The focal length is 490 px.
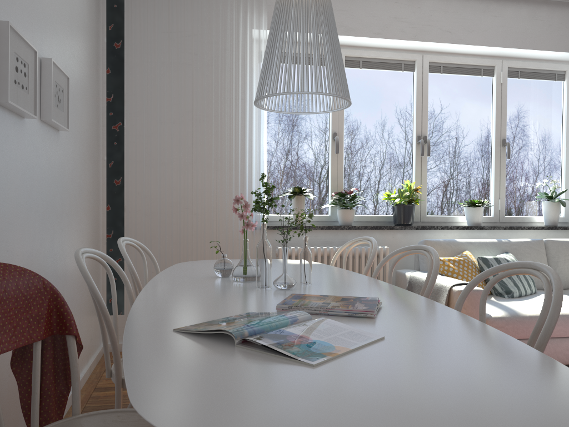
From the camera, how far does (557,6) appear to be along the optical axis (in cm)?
425

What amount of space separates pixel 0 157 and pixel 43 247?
1.97ft

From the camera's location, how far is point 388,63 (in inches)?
167

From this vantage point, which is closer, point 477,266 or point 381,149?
point 477,266

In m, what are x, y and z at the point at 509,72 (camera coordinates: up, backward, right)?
(1.35, -4.46, 2.04)

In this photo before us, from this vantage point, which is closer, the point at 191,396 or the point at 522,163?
the point at 191,396

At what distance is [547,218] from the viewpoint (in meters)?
4.38

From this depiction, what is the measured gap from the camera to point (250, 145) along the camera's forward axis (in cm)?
372

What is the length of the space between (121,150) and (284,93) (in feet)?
8.54

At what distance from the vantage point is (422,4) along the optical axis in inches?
159

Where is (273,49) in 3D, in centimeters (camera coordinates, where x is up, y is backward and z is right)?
(49, -140, -3)

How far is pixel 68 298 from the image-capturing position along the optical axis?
2.64 m

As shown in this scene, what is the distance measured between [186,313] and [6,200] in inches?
36.0

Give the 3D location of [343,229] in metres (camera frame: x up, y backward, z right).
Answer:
(-0.06, -3.92, 0.47)

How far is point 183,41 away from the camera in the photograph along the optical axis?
3.61m

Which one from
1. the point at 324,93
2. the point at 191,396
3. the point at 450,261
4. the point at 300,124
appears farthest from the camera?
the point at 300,124

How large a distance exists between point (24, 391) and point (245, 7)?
319 centimetres

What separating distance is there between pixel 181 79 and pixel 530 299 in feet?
9.49

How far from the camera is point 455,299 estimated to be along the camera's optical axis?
2965 mm

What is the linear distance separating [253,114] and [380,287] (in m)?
2.27

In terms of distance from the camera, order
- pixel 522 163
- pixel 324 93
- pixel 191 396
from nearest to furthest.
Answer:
pixel 191 396 < pixel 324 93 < pixel 522 163

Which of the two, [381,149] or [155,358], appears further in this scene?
[381,149]

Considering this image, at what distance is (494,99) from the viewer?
4.42 m
